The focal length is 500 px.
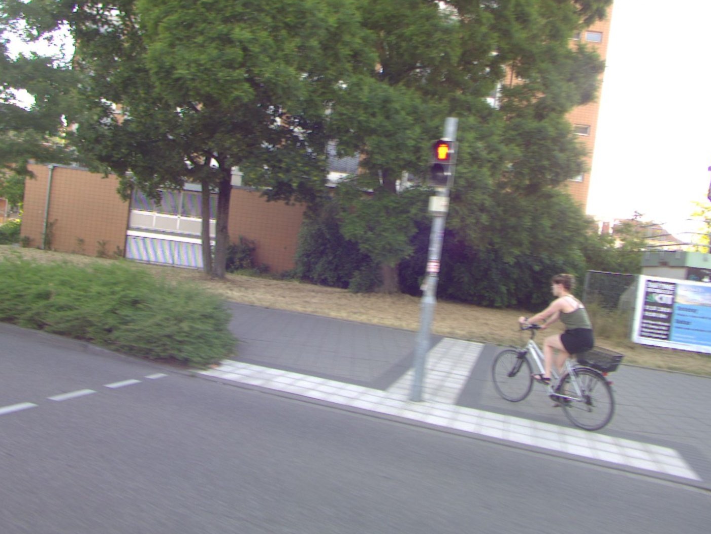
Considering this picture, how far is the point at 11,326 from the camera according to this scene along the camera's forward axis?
7.66 metres

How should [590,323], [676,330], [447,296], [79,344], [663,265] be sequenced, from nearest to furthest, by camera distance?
[590,323] < [79,344] < [676,330] < [663,265] < [447,296]

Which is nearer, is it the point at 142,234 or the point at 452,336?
the point at 452,336

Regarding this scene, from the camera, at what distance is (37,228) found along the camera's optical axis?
2920 centimetres

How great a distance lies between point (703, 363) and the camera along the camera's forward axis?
38.4 feet

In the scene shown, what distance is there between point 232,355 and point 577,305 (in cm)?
496

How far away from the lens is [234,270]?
87.2ft

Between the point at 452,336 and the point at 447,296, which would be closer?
the point at 452,336

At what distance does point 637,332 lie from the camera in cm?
1329

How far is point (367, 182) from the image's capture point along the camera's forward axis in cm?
1320

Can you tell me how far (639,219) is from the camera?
28287 mm

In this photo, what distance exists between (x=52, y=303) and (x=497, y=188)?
38.5 feet

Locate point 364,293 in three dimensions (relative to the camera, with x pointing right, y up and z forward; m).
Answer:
(0.35, -0.94, 18.44)

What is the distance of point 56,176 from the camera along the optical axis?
29087 mm

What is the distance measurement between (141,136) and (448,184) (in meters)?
14.6

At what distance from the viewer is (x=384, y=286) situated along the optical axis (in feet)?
61.3

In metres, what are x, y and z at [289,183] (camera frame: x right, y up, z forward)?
(-1.65, 2.00, 12.60)

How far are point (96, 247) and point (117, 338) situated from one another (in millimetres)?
24835

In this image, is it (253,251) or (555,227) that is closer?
(555,227)

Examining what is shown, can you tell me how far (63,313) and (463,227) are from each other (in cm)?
976

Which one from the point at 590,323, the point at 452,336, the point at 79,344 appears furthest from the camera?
the point at 452,336

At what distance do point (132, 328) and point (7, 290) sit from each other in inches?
105

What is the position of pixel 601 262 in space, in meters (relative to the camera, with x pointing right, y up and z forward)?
(11.43, 0.20, 23.45)
